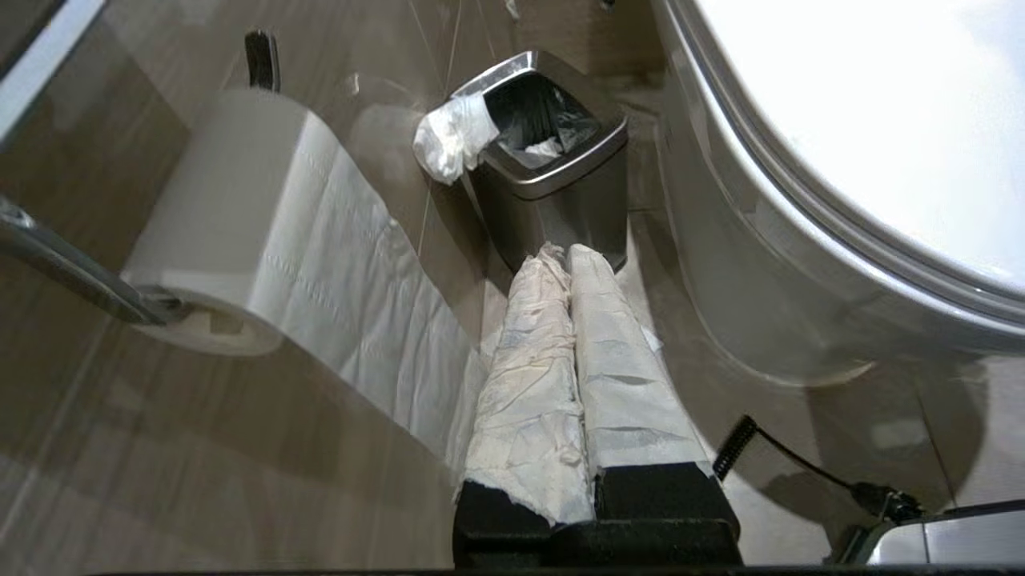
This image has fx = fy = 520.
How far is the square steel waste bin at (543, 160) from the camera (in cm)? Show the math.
True size: about 18.2 cm
Endpoints: (481, 161), (626, 159)
Size in pixels = sqrt((626 - 481)^2 + (161 - 159)^2) = 145 px
Depth = focal length * true size / size in pixels = 520 * 18.2 / 145 = 65.3 cm
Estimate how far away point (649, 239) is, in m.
0.847
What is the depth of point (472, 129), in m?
0.631
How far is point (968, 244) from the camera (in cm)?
30.0
